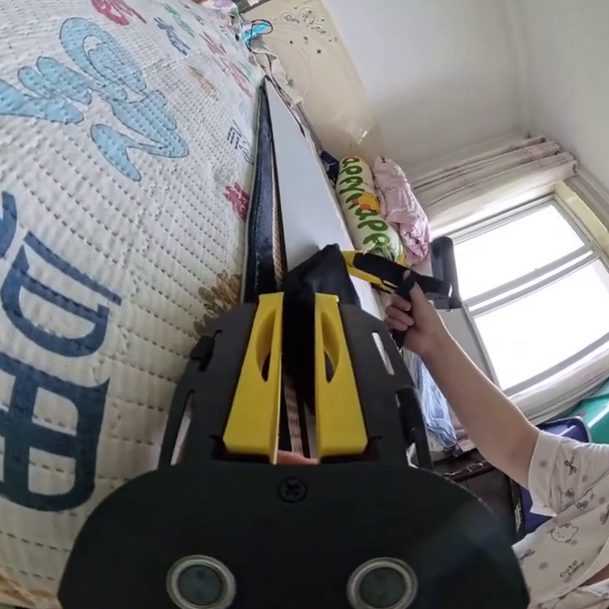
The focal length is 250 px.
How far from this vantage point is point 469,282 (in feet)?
8.904

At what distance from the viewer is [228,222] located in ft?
0.971

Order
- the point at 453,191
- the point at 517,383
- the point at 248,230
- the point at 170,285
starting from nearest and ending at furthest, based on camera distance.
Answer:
the point at 170,285 → the point at 248,230 → the point at 517,383 → the point at 453,191

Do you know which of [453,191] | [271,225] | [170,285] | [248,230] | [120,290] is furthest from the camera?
[453,191]

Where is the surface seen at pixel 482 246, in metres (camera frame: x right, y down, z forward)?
(2.319, -0.717, 2.795)

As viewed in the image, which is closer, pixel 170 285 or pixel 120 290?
pixel 120 290

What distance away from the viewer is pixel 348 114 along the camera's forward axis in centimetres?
251.8

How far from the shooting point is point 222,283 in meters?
0.245

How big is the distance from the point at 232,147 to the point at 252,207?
12.9cm

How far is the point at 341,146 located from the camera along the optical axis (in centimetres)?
287.6

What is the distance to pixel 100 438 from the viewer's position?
86 millimetres

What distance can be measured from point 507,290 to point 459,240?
0.925 m

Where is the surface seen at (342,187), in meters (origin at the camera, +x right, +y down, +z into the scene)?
(0.404, -1.230, 2.498)

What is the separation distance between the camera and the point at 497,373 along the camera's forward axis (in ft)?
6.959

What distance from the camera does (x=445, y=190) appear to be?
2777 mm

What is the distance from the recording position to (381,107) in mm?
2435

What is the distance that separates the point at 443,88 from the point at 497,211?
173.2 cm

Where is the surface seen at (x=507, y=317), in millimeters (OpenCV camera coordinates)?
(2194, 168, 2260)

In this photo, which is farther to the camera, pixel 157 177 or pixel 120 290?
pixel 157 177

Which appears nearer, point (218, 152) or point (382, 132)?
point (218, 152)

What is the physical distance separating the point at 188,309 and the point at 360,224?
218.1 centimetres

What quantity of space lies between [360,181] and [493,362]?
7.648 feet

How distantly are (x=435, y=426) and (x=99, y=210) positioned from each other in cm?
138.5
